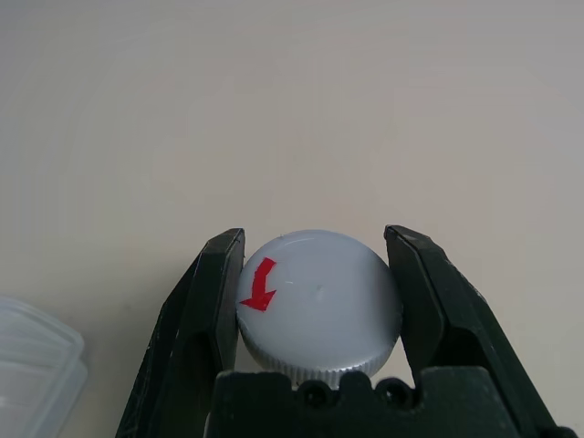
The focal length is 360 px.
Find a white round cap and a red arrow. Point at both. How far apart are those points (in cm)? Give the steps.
White round cap: pixel (319, 305), depth ≈ 10.1 cm
Red arrow: pixel (260, 298), depth ≈ 10.3 cm
Offset across the image ≈ 1.7 cm
Depth offset = 10.3 - 10.1 = 0.2 cm
Total distance = sqrt(offset across the image^2 + depth offset^2) = sqrt(1.7^2 + 0.2^2) = 1.7 cm
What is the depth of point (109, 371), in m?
0.155
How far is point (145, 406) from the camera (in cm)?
6.4
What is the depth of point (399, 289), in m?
0.108
